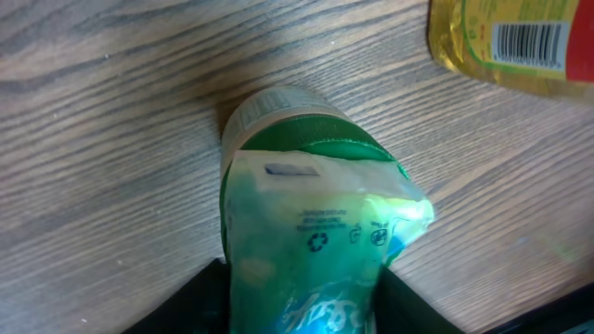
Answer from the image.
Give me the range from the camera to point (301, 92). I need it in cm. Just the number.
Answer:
15.0
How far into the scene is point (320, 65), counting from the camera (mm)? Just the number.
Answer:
159
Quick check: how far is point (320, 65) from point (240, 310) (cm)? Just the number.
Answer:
12.5
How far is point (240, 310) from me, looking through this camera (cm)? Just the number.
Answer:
7.7
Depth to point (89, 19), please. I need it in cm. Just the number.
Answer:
13.0
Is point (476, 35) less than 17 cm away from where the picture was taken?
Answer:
Yep.
